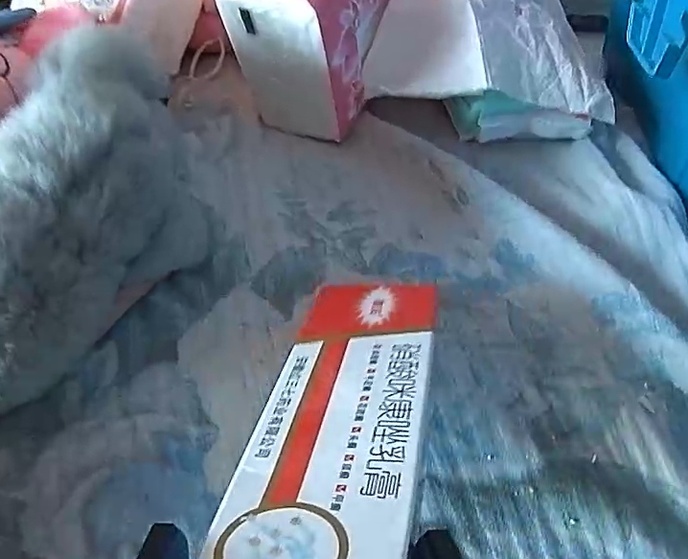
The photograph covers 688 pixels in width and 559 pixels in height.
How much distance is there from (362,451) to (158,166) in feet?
0.396

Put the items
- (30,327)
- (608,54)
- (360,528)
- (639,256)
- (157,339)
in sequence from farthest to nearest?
(608,54)
(639,256)
(157,339)
(30,327)
(360,528)

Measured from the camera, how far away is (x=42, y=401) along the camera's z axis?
187mm

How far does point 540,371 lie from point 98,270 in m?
0.160

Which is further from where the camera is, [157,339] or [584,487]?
[157,339]

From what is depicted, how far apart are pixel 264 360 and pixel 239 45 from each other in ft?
0.471

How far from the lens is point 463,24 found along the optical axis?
0.257m

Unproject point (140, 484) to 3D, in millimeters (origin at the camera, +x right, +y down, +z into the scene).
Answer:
(-65, 64, 171)

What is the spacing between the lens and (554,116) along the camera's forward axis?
0.279 m

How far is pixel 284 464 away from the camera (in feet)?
0.395

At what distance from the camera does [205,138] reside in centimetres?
28.5

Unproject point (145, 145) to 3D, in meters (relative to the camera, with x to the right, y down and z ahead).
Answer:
(-0.064, -0.046, 0.183)

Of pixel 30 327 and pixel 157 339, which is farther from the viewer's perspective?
pixel 157 339

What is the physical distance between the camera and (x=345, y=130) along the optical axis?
283mm

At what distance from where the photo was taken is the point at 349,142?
0.285 meters

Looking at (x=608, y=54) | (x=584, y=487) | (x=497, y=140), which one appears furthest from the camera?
(x=608, y=54)

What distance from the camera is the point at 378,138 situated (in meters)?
0.282

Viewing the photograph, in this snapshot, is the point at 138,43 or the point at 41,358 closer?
the point at 41,358

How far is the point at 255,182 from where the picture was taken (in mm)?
265

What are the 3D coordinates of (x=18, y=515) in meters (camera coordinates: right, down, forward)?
(-0.106, 0.073, 0.159)

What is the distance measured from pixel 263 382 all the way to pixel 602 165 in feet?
0.664

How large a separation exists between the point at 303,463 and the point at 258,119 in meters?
0.218

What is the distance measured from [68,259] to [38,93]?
6.4 cm
